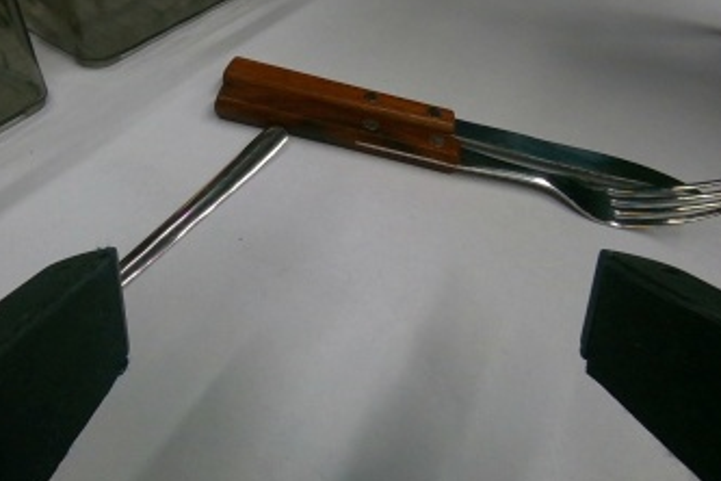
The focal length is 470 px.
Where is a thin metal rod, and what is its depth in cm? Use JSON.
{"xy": [258, 152], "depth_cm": 17.7}
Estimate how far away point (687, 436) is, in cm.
6.9
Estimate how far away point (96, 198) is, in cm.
15.3
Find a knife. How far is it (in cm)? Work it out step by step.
Position in the image: (360, 120)
Edges: (224, 85), (633, 188)
Size in the image = √((633 − 224)² + (188 − 85)²) = 422 px
Actual size ≈ 16.9 cm
Depth = focal length × actual size ÷ size in the image = 470 × 16.9 ÷ 422 = 18.8 cm
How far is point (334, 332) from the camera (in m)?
0.134
